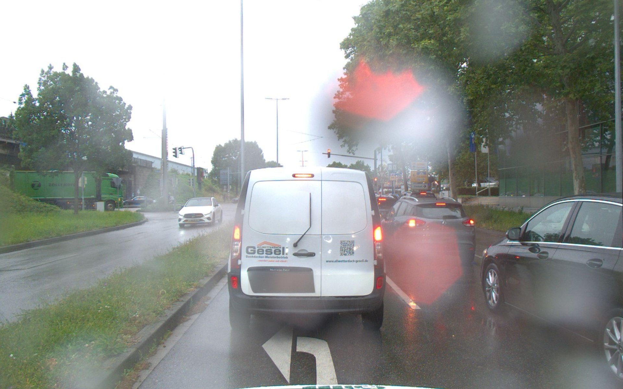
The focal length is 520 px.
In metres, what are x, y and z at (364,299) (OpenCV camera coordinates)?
(0.50, 1.07, 5.44)

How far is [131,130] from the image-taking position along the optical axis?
104 feet

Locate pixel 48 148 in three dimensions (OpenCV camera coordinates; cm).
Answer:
(-1706, -257, 3337)

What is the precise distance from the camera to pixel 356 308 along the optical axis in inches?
215

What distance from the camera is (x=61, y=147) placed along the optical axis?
33499 millimetres

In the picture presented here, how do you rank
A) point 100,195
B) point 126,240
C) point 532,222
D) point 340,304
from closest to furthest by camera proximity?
point 340,304 → point 532,222 → point 126,240 → point 100,195

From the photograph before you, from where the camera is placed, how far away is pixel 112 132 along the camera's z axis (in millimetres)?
31492

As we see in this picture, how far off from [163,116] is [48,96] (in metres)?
22.4

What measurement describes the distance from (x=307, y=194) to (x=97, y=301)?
2919 millimetres

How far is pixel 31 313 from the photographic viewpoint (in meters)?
6.21

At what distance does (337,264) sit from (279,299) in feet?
2.26

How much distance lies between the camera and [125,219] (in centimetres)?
3125

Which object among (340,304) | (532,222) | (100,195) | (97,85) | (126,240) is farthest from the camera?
(100,195)

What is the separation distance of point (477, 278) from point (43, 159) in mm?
26302

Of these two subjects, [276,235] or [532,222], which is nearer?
[276,235]

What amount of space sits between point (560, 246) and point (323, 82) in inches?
116

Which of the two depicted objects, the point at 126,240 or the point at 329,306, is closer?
the point at 329,306

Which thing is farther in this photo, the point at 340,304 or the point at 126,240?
the point at 126,240

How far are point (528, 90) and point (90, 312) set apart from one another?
52.9 feet

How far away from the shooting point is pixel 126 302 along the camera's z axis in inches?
245

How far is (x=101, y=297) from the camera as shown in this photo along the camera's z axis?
6.31m

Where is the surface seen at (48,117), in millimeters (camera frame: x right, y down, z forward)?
(-16688, -4362, 32648)

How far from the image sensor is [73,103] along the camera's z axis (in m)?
30.5
